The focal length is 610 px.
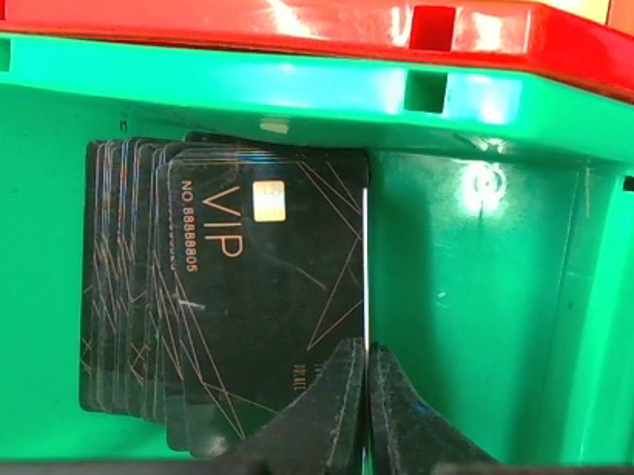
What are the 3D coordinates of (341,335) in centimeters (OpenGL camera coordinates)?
(0.7, -2.7, -16.2)

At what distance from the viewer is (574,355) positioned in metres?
0.13

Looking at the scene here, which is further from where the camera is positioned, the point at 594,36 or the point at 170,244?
the point at 170,244

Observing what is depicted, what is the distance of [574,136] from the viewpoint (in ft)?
0.33

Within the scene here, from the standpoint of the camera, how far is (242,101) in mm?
112

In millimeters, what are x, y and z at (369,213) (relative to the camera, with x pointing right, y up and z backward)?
(14, 6, -164)

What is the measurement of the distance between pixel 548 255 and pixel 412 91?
80 mm

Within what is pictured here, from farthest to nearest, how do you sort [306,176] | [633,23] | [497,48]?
1. [306,176]
2. [633,23]
3. [497,48]

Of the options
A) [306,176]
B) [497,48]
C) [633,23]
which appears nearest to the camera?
[497,48]

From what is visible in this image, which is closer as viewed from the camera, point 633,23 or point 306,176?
point 633,23

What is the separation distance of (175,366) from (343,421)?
0.300 feet

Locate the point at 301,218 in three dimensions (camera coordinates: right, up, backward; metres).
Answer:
(-0.004, 0.005, -0.164)

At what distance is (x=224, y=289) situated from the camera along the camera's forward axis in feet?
0.55

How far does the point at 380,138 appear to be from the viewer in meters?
0.13

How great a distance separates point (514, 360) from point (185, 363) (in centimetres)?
9.2

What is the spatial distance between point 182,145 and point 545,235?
0.10m

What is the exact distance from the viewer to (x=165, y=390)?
17.1 cm

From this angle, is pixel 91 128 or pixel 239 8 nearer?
pixel 239 8

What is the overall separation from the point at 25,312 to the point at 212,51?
0.322ft

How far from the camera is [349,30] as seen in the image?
0.10 m

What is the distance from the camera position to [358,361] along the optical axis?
122 mm

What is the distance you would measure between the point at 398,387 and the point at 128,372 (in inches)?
4.24

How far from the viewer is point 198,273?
6.60 inches
